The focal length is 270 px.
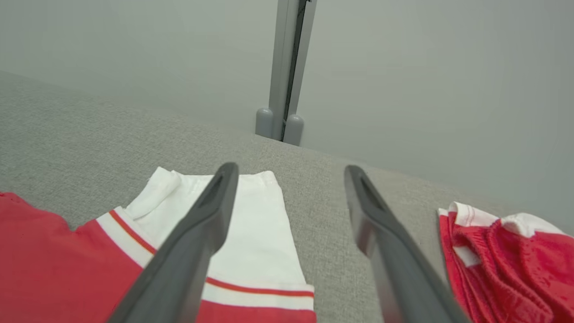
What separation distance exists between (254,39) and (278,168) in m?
0.34

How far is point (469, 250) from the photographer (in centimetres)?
21.7

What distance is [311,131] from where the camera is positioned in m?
0.62

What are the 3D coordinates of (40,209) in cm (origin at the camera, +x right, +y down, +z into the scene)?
(-17.3, 3.3, 18.8)

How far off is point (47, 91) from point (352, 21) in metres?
0.47

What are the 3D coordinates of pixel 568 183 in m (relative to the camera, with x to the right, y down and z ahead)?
(0.581, 0.045, 0.520)

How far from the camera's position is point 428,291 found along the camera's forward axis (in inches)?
2.38

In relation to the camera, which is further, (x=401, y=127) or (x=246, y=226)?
(x=401, y=127)

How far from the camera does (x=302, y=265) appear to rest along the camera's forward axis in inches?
7.82

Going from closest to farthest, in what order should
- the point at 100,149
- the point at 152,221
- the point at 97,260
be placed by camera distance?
the point at 97,260, the point at 152,221, the point at 100,149

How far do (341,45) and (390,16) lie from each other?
0.309 feet

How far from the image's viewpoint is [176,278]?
0.208 ft

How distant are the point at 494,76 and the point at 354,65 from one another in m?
0.24

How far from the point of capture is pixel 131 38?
23.28 inches

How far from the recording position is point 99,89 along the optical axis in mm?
703

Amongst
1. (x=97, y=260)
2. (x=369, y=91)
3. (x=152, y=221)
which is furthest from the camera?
(x=369, y=91)

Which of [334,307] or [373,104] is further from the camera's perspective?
[373,104]

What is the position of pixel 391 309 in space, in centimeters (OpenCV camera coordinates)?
(2.5, 3.5, 6.3)

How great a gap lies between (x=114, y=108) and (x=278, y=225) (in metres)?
0.28

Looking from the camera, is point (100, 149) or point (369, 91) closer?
point (100, 149)

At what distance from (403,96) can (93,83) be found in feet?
2.48

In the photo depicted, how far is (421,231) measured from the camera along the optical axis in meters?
0.24

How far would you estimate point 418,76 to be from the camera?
48.5 centimetres
